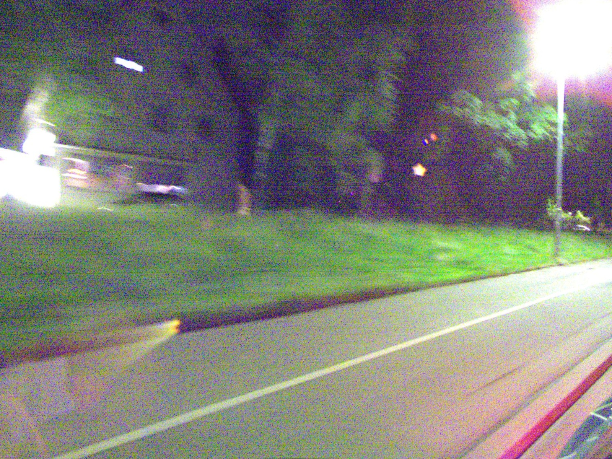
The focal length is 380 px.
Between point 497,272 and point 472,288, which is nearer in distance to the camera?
point 472,288

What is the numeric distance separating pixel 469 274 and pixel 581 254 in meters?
9.74

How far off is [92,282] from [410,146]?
14893 millimetres

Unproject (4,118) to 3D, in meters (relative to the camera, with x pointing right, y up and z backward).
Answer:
(-7.03, 2.48, -8.66)

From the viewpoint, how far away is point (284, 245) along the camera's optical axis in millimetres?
8166

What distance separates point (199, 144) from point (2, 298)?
18171 mm

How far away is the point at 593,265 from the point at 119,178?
2074 centimetres

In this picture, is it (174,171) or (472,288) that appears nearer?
(472,288)

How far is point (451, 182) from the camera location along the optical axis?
63.0ft

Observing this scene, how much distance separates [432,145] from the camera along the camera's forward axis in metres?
18.1

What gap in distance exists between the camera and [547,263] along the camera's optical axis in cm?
1314

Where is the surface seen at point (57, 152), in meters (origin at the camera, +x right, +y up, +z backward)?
(-11.22, 3.34, -16.84)

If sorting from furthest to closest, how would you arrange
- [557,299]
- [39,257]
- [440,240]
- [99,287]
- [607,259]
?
1. [607,259]
2. [440,240]
3. [557,299]
4. [39,257]
5. [99,287]

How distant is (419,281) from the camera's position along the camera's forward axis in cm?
801

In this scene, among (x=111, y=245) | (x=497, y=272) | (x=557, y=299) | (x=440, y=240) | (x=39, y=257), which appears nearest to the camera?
(x=39, y=257)

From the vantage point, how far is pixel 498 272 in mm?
10501

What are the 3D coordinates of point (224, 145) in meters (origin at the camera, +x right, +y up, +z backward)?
(-4.85, 4.82, -22.49)

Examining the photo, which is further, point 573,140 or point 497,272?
point 573,140

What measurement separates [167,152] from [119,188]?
311 cm

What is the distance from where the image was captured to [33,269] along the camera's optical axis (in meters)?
4.79

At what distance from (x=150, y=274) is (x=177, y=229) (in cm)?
182

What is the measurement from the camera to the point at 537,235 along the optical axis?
1835 cm

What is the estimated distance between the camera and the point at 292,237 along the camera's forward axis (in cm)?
796
